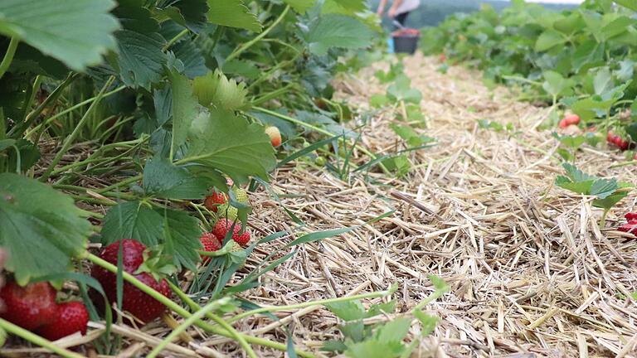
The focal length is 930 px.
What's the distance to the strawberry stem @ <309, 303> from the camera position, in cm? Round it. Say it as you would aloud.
Fifty-seven centimetres
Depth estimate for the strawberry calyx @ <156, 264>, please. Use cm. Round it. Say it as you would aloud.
Fifty-four centimetres
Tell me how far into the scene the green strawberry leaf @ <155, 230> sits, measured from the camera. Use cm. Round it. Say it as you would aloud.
Fifty-seven centimetres
